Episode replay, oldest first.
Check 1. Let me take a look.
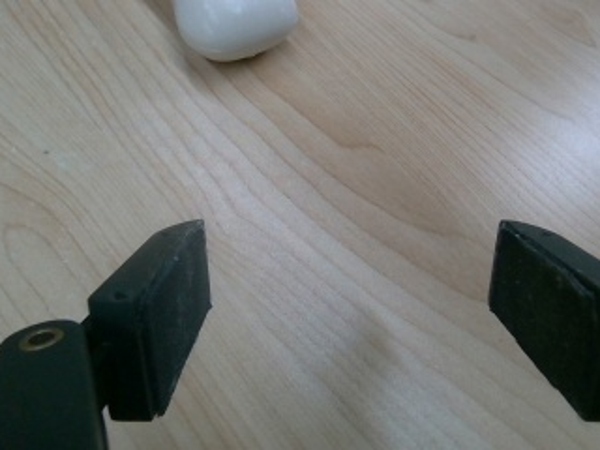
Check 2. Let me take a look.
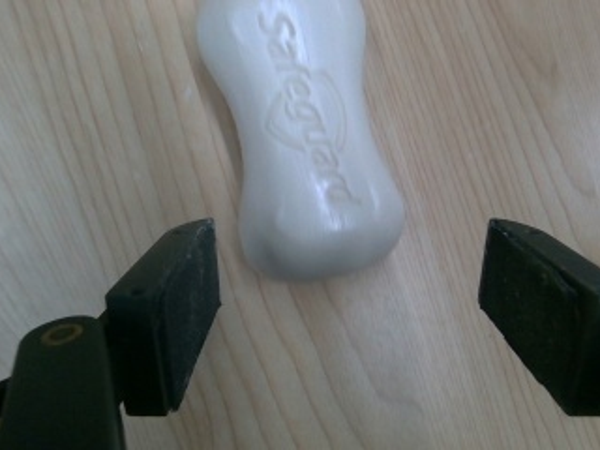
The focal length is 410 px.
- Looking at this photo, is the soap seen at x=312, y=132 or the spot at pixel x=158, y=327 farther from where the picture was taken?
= soap seen at x=312, y=132
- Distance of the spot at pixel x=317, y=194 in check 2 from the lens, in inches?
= 4.5
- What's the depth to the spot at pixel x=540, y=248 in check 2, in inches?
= 3.2
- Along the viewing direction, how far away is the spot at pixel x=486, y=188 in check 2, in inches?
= 5.9
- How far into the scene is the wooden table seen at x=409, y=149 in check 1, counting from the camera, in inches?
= 6.9
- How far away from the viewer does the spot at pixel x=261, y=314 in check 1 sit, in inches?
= 5.5
